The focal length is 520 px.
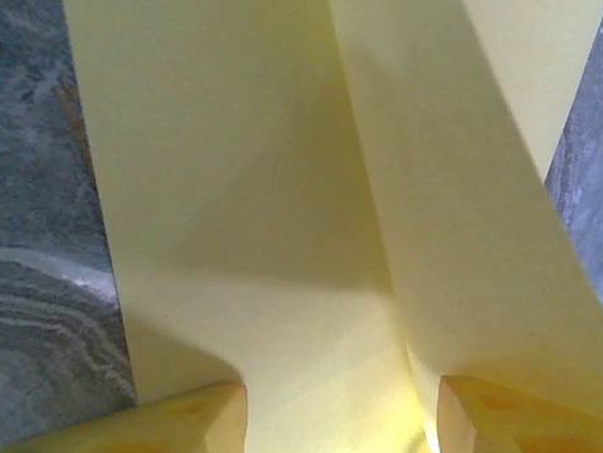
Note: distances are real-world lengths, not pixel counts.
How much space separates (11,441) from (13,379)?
0.035ft

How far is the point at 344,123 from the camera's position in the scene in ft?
0.24

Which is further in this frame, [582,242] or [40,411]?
[582,242]

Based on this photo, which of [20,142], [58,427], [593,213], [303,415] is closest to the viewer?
[20,142]

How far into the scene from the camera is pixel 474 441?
0.228 ft

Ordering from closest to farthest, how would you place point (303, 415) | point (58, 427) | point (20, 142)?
point (20, 142), point (58, 427), point (303, 415)

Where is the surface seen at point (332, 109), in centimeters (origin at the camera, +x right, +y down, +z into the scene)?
(0.4, -1.6, 7.2)

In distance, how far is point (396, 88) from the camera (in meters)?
0.08

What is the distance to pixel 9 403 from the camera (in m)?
0.07

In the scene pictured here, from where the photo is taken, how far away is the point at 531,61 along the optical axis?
9.5 cm

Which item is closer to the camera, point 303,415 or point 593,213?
point 303,415

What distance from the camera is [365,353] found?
0.11m

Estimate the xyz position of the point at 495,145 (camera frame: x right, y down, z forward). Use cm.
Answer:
(3.6, -1.5, 9.4)

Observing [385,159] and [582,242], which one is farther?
[582,242]

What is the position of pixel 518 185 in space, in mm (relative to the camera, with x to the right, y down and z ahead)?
(40, -8, 92)

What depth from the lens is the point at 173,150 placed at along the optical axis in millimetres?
62

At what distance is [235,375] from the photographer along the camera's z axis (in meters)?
0.09

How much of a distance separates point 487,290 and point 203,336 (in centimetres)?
4.9

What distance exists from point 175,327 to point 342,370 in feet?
0.14

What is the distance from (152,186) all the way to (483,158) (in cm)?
5.9

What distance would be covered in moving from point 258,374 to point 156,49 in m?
0.06

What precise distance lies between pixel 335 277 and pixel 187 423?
0.109 ft

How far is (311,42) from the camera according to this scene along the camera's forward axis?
0.213 ft
